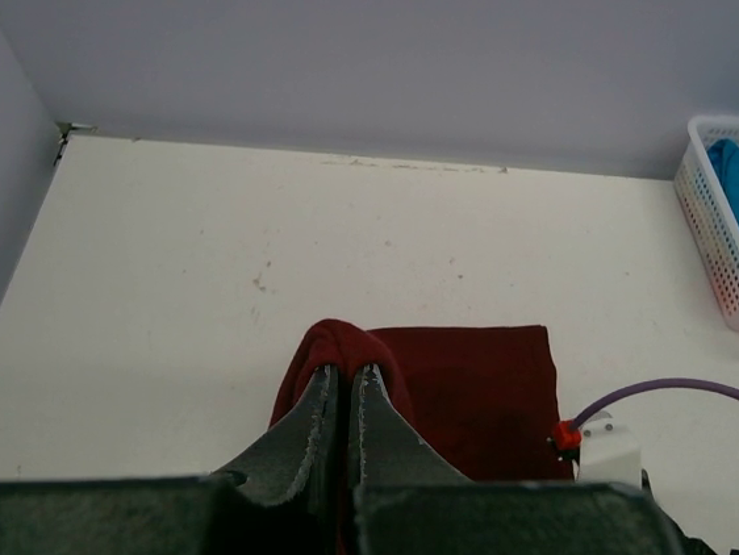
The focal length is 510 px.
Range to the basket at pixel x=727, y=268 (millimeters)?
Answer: 669 mm.
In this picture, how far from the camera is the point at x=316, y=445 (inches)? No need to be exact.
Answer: 3 in.
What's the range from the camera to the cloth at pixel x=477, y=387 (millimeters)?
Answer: 605 mm.
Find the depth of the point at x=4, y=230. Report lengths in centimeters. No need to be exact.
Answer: 67 cm.
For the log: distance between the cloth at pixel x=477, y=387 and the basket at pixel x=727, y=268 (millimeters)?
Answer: 384 mm.
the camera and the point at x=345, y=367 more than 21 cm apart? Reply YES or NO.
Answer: NO.
